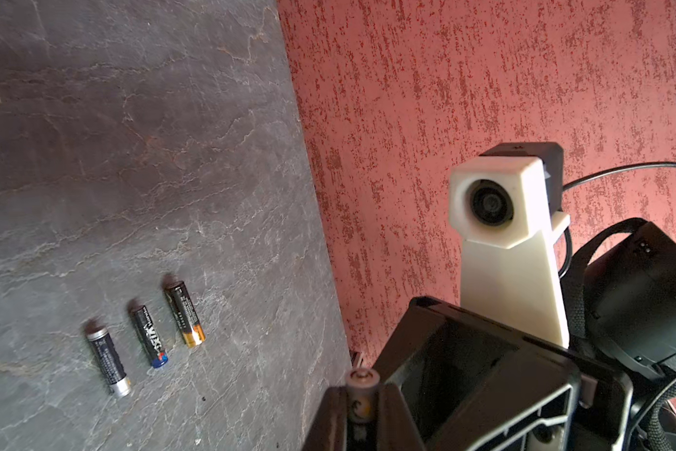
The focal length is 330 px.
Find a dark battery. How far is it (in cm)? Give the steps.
Pixel: (102, 343)
Endpoints: (91, 319), (124, 395)
Size in the image = sqrt((124 - 91)**2 + (395 - 319)**2) = 83 px
Actual size ~ 4.8 cm
Distance = focal length * actual size / size in the image = 330 * 4.8 / 83 = 19.1 cm
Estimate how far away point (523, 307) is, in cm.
15.0
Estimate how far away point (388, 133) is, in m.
0.636
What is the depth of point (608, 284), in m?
0.179
